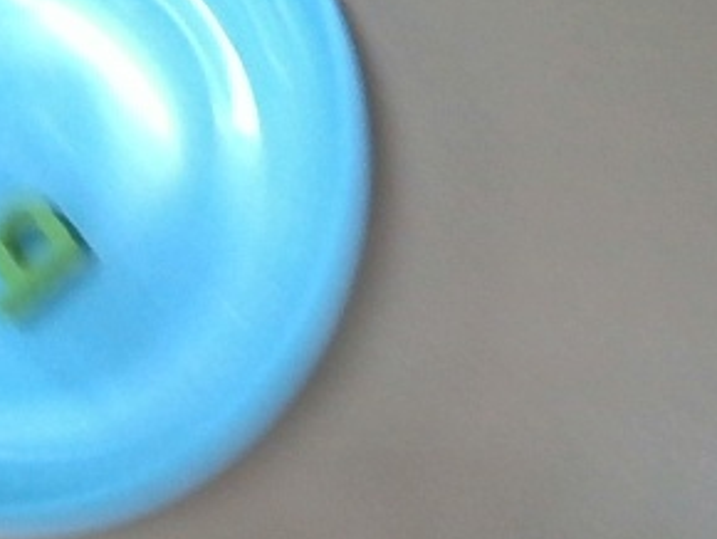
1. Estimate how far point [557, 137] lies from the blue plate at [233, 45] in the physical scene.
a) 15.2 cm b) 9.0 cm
b
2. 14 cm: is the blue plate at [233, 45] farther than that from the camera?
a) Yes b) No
a
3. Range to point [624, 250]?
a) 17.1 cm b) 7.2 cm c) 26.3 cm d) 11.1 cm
c
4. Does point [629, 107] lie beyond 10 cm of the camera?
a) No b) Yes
b
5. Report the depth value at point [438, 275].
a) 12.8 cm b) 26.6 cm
b
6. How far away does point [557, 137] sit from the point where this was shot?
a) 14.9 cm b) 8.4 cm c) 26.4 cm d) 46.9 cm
c
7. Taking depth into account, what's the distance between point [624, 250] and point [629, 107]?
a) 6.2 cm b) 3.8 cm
b
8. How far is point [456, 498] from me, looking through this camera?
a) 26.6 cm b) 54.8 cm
a
